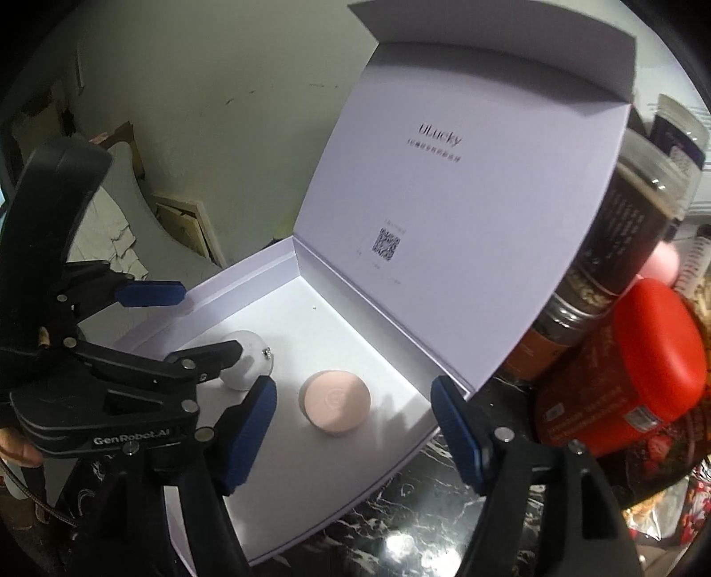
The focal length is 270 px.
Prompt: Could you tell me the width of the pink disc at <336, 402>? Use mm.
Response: 53

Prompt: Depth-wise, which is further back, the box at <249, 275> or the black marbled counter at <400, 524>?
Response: box

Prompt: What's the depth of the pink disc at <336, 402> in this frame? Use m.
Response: 0.197

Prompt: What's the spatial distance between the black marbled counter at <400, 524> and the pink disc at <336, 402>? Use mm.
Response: 112

